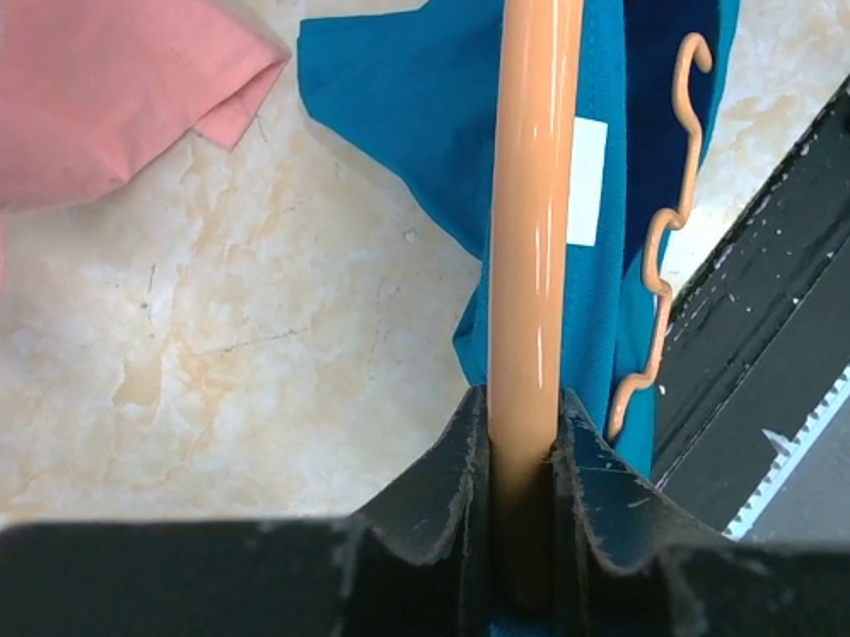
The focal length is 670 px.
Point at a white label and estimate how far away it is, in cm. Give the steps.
Pixel: (588, 152)
Opposite edges: (580, 245), (591, 121)
Size in the image = √((591 - 580)² + (245 - 121)²) = 124 px
Real size ≈ 2.4 cm
Distance = focal length · real size / size in the image = 670 · 2.4 / 124 = 13.0 cm
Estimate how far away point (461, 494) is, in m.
0.089
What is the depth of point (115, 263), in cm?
43.4
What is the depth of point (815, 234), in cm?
45.7
